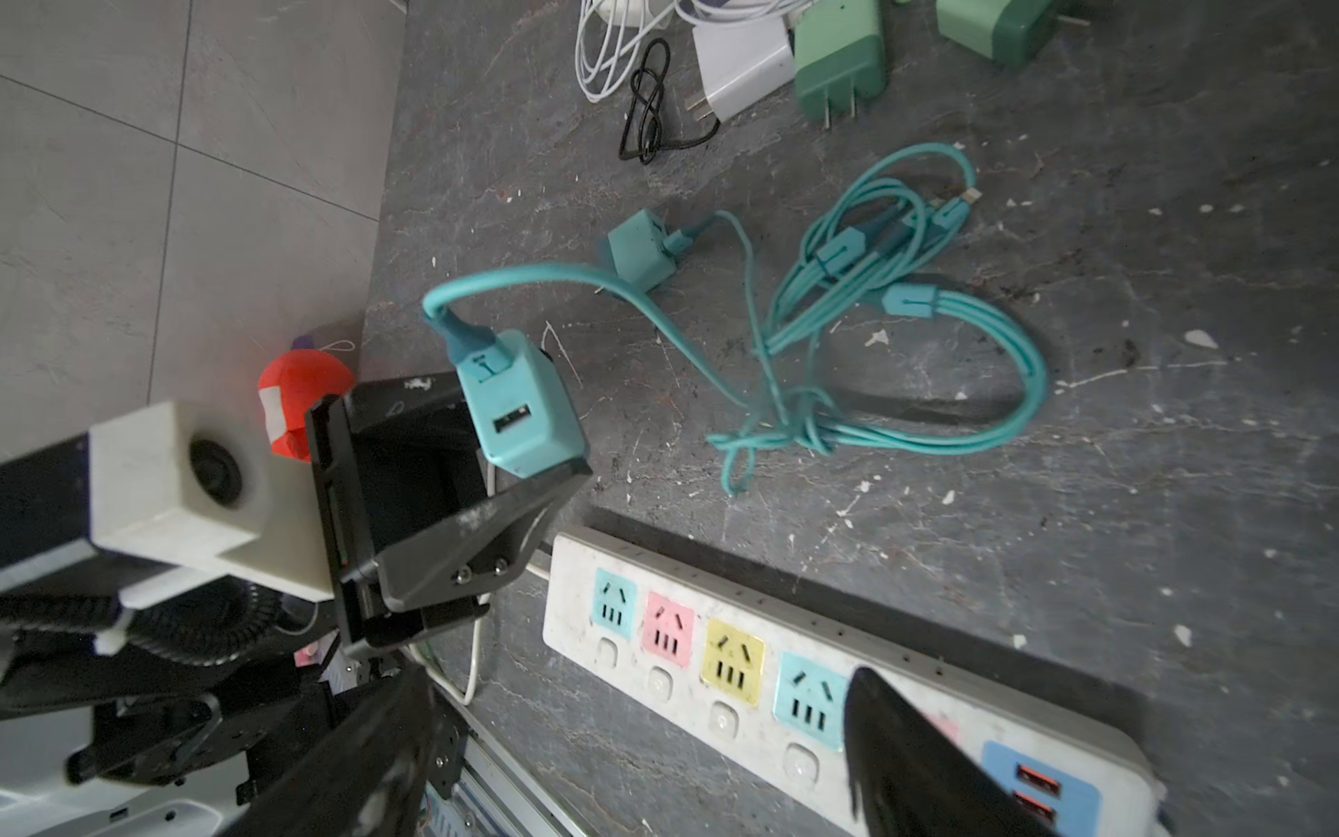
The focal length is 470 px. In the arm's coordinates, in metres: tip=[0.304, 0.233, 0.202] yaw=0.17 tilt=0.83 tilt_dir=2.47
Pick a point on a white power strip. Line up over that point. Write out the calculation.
White power strip: at (741, 667)
Where the gripper would land: (851, 554)
Error right in the image ~ -0.052 m
Error up in the image ~ -0.055 m
Image right, in the arm's axes = (cos(yaw), sin(yaw)) = (cos(0.17), sin(0.17)) = (0.986, 0.169)
Image up, in the arm's axes = (-sin(yaw), cos(yaw)) = (-0.169, 0.986)
Move = error right * image right + error up * image up = -0.052 * (0.986, 0.169) + (-0.055) * (-0.169, 0.986) = (-0.042, -0.063) m
New position = tip + move = (0.304, 0.233) + (-0.042, -0.063) = (0.262, 0.170) m
Length of the move = sqrt((-0.042)**2 + (-0.063)**2) = 0.076 m
Already lined up (within 0.02 m)? 0.076 >= 0.02, so no
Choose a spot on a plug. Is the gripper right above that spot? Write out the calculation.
Plug: at (839, 30)
Where the gripper would land: (851, 554)
Error right in the image ~ 0.016 m, ignoring height (the point only appears left of the landing spot because of the viewpoint)
Error up in the image ~ 0.248 m
Image right, in the arm's axes = (cos(yaw), sin(yaw)) = (cos(0.17), sin(0.17)) = (0.986, 0.169)
Image up, in the arm's axes = (-sin(yaw), cos(yaw)) = (-0.169, 0.986)
Move = error right * image right + error up * image up = 0.016 * (0.986, 0.169) + 0.248 * (-0.169, 0.986) = (-0.026, 0.247) m
New position = tip + move = (0.304, 0.233) + (-0.026, 0.247) = (0.278, 0.480) m
Length of the move = sqrt((-0.026)**2 + 0.247**2) = 0.248 m
Lined up (within 0.02 m)? 0.248 >= 0.02, so no
